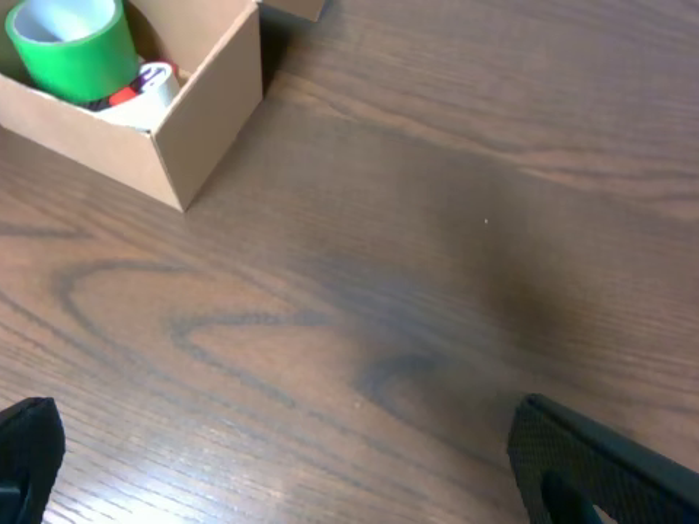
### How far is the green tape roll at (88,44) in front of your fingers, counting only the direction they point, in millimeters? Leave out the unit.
301

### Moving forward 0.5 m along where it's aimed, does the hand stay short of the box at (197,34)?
nope

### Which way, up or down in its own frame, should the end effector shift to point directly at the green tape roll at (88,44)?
up

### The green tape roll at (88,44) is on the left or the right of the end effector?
left

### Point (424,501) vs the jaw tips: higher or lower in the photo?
lower

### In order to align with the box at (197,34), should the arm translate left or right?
left

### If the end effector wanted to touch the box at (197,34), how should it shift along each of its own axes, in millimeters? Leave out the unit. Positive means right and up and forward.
-77, 80, 380

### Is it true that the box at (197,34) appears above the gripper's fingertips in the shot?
yep

